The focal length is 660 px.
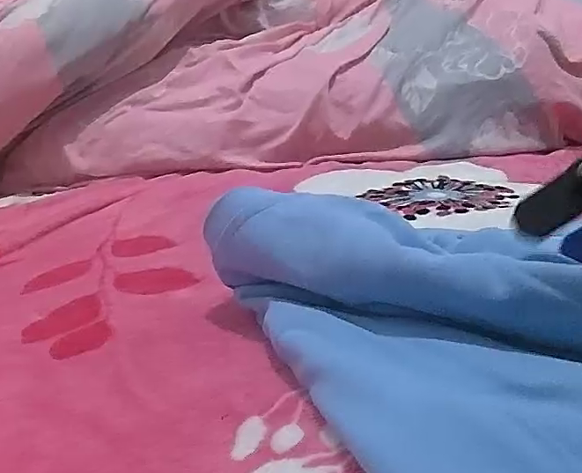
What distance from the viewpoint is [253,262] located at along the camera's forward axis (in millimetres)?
283

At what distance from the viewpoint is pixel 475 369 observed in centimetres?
20.2

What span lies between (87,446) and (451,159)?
0.54 meters

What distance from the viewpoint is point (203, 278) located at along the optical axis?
14.74 inches

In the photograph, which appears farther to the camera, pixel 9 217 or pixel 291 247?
pixel 9 217

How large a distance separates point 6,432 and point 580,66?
0.70m

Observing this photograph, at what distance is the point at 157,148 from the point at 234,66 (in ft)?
0.45

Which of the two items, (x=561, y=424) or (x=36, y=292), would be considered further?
(x=36, y=292)

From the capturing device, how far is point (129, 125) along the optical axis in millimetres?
719

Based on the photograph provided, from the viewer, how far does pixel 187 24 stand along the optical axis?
815 millimetres

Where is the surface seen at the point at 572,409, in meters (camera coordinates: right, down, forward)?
(0.086, 0.051, 0.184)

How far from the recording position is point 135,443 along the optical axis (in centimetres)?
20.3

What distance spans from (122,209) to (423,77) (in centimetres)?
34.0

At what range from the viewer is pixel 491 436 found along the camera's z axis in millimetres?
165

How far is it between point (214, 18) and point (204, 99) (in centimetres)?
22.1

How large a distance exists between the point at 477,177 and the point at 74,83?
1.525ft

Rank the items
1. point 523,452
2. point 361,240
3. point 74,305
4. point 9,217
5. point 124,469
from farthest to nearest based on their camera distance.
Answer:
point 9,217 → point 74,305 → point 361,240 → point 124,469 → point 523,452

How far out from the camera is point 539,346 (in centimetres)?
22.1

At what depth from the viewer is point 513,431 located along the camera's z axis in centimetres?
16.5

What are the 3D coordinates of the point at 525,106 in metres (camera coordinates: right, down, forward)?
(0.243, -0.149, 0.673)

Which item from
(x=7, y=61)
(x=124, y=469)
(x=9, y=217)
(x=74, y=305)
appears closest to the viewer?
(x=124, y=469)

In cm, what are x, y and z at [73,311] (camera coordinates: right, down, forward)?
(-11.8, 3.5, 34.2)

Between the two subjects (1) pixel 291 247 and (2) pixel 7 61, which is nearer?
(1) pixel 291 247
